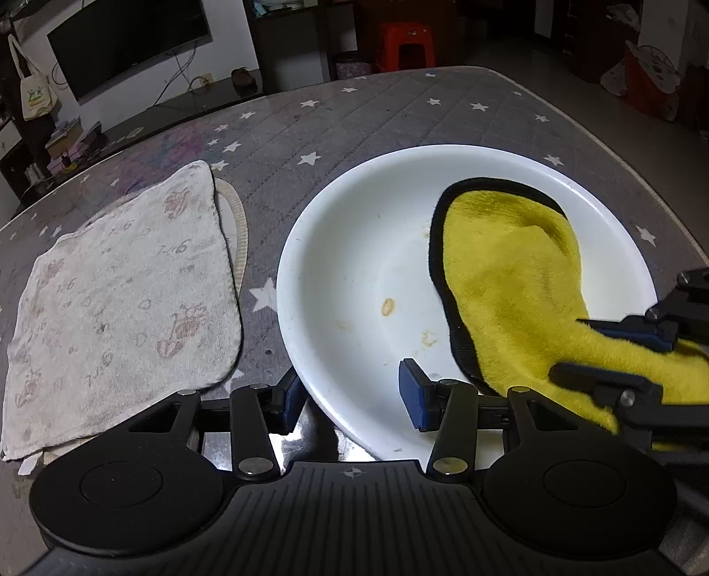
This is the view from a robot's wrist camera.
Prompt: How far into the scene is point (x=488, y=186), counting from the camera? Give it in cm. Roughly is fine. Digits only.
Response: 20

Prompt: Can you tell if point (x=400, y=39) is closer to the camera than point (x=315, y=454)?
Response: No

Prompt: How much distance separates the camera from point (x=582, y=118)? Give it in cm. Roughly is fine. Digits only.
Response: 169

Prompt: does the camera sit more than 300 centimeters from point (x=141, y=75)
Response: No

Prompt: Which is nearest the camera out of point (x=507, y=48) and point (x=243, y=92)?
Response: point (x=243, y=92)

